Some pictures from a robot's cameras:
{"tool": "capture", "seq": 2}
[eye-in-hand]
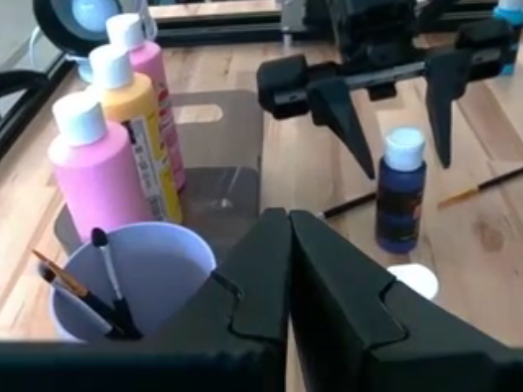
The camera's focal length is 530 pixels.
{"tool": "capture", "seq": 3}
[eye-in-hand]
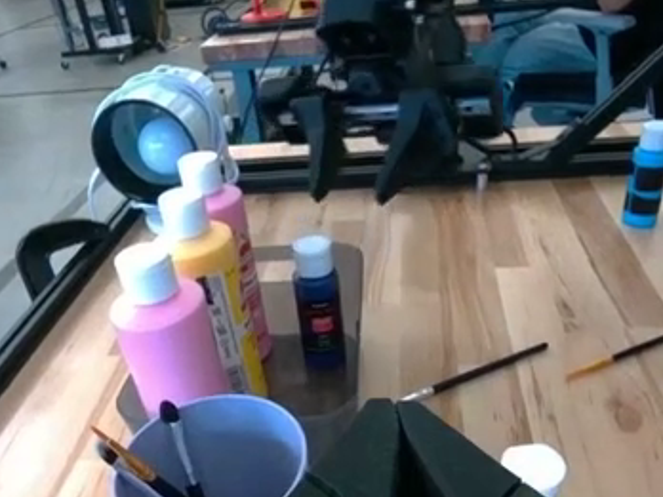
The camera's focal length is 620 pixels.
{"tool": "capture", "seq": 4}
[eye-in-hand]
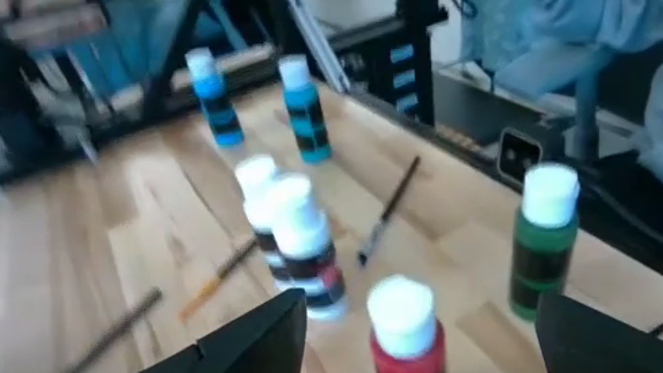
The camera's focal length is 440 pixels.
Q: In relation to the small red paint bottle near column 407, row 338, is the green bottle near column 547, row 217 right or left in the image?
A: Right
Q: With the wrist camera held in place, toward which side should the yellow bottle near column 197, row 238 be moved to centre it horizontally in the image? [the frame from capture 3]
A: Right
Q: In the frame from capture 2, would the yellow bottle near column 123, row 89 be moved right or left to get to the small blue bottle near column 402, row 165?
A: Right
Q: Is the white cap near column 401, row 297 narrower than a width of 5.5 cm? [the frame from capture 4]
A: Yep
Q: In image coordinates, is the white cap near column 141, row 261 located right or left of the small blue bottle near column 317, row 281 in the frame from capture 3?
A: Left
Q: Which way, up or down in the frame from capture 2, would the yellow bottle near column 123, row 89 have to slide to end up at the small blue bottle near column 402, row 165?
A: Down
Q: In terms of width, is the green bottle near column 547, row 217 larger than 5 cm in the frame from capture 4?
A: Nope
